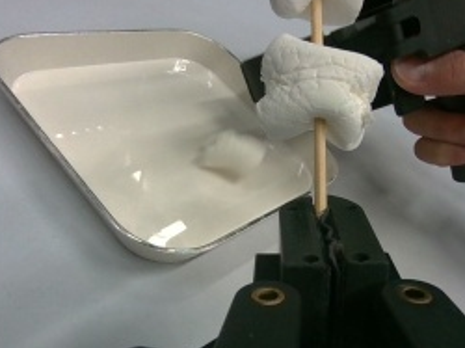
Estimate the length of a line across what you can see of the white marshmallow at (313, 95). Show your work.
Actual size ~ 3.7 cm
Edge pixels: (264, 83), (371, 110)
Apparent size = sqrt((371 - 264)**2 + (110 - 83)**2) = 110 px
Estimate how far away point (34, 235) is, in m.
0.161
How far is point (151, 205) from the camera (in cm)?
19.3
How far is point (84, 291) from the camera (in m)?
0.156
